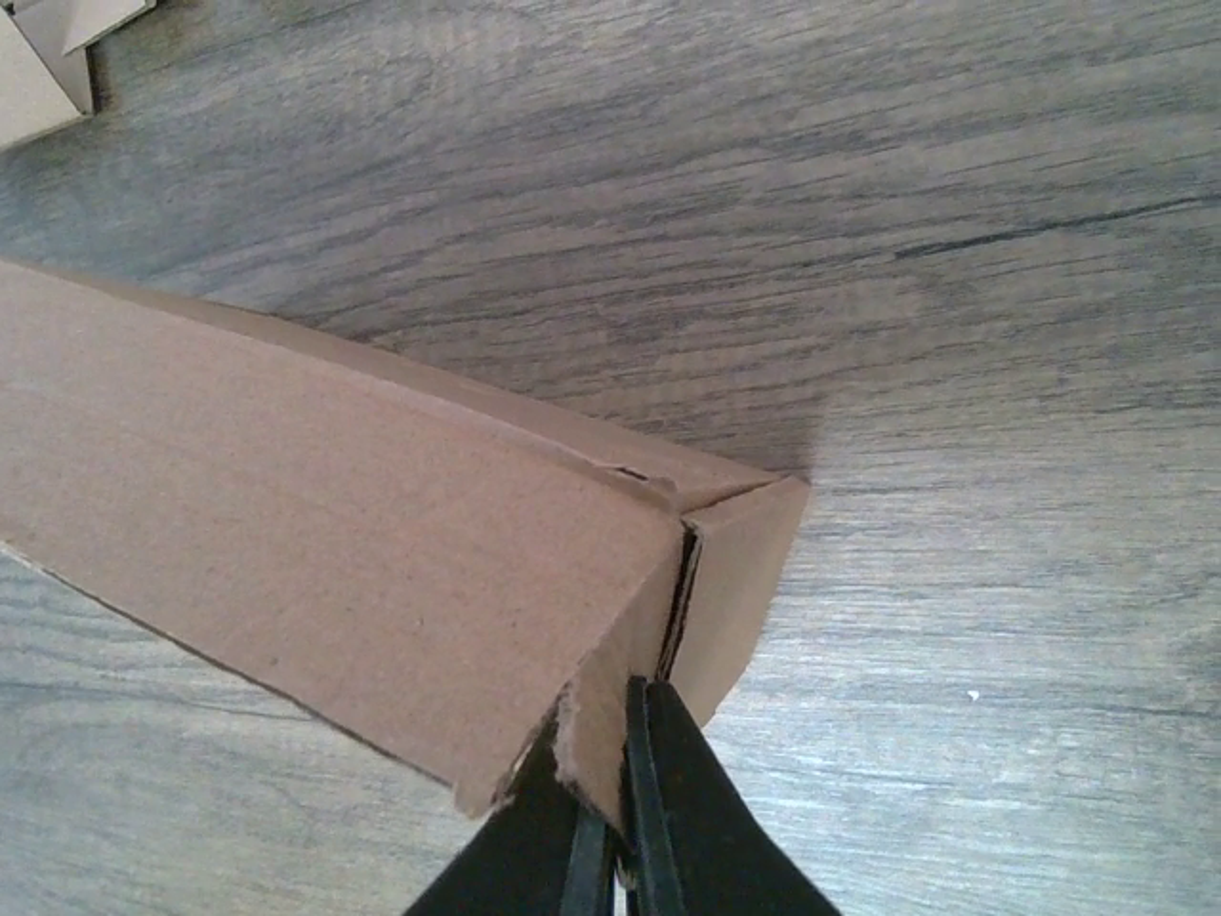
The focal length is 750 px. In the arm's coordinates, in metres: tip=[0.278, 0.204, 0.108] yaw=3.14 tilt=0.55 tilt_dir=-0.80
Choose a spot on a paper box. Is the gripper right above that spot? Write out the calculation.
Paper box: pixel (443, 558)
Spot straight below the gripper: (767, 583)
Offset right in the picture ~ -0.015 m
Offset up in the picture ~ 0.023 m
Picture right, in the arm's axes = (cos(yaw), sin(yaw)) = (cos(3.14), sin(3.14)) = (-1.000, 0.002)
Picture up, in the arm's axes = (-sin(yaw), cos(yaw)) = (-0.002, -1.000)
Move = offset right * picture right + offset up * picture up = -0.015 * (-1.000, 0.002) + 0.023 * (-0.002, -1.000) = (0.015, -0.023) m
Target = tip + move = (0.278, 0.204) + (0.015, -0.023) = (0.293, 0.181) m
Distance to move = sqrt(0.015**2 + (-0.023)**2) = 0.027 m
Lined up (within 0.02 m)? 0.027 >= 0.02, so no
